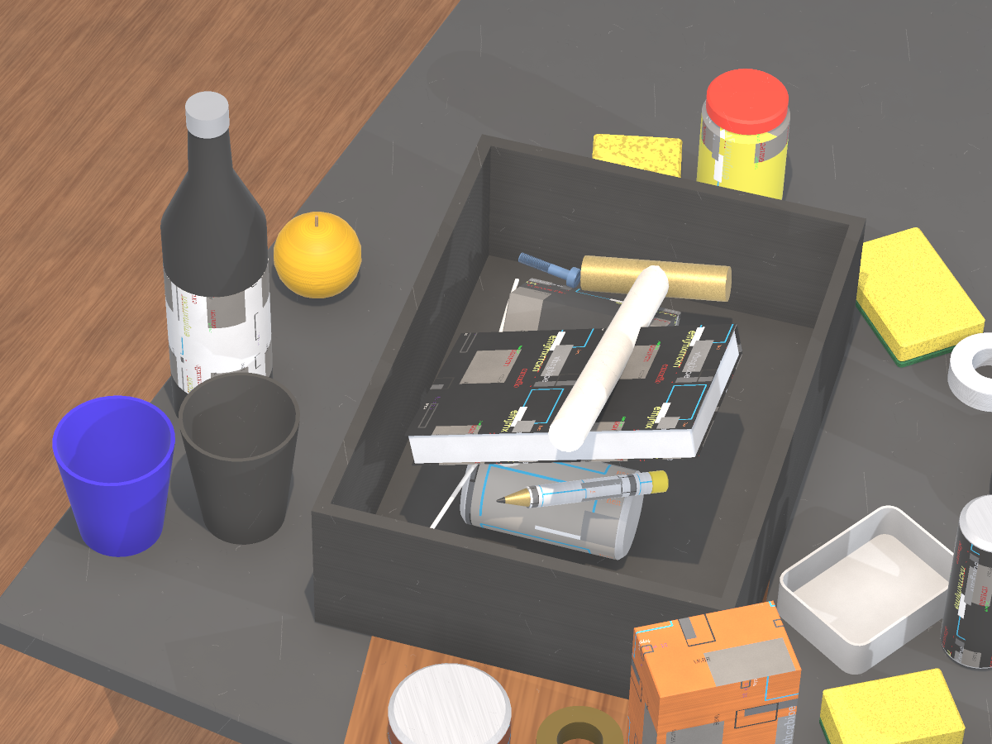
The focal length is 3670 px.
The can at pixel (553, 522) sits 263 centimeters from the camera.
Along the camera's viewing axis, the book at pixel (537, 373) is 261 centimeters out.
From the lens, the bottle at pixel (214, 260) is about 261 centimeters away.
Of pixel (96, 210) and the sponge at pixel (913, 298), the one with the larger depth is pixel (96, 210).
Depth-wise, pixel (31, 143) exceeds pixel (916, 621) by 145 centimeters.
